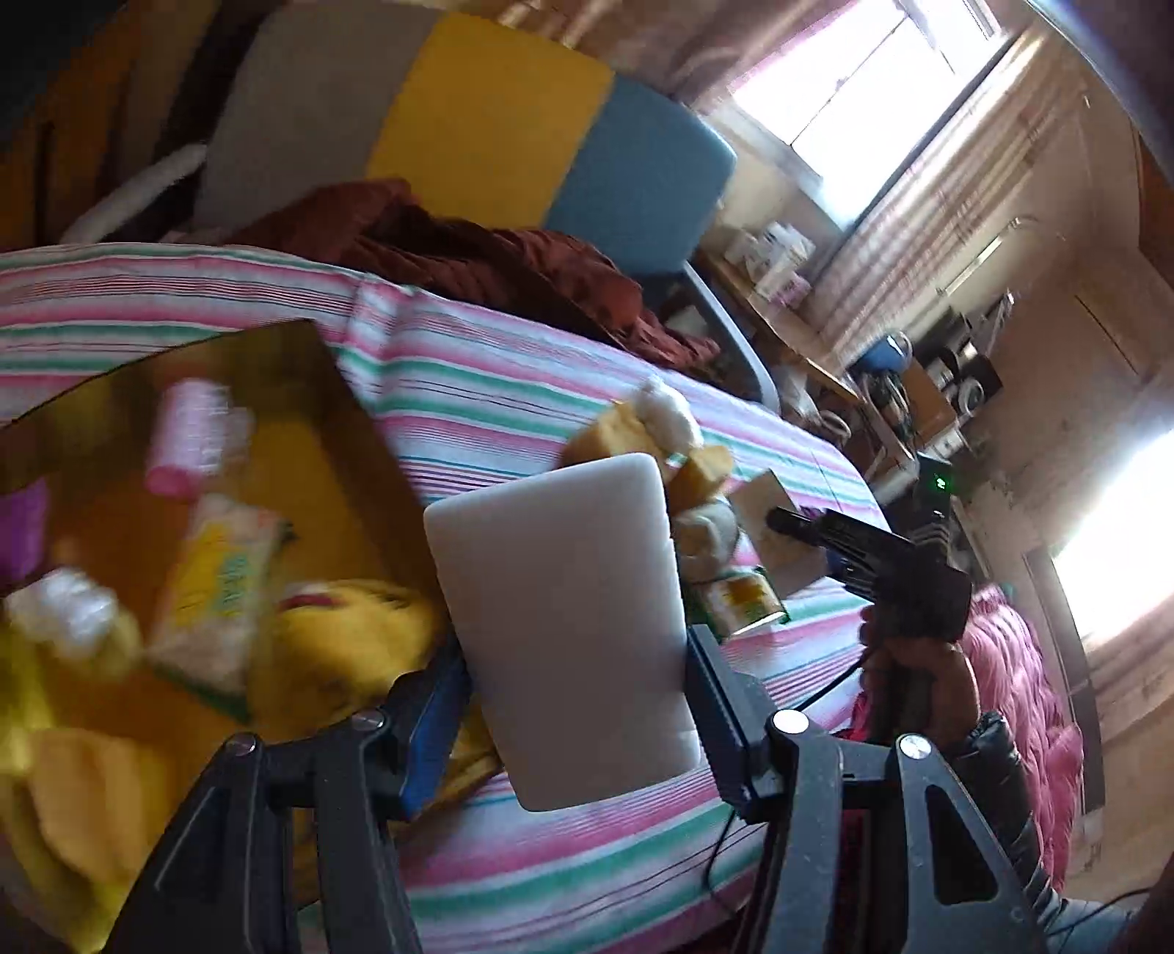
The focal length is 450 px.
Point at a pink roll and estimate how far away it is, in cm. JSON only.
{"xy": [193, 441], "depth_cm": 17.9}
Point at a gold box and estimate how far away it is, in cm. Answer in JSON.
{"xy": [323, 390], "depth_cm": 24.5}
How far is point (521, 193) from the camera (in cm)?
74.4
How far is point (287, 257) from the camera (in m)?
0.34
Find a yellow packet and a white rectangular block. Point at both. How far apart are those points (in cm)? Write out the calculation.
Yellow packet: at (221, 588), depth ≈ 16.1 cm
White rectangular block: at (566, 624), depth ≈ 10.3 cm
Difference in the image plane ≈ 16.4 cm
Depth difference = 16.1 - 10.3 = 5.8 cm
Distance = √(difference in the image plane² + depth difference²) = √(16.4² + 5.8²) = 17.4 cm
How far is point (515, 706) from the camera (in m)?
0.11
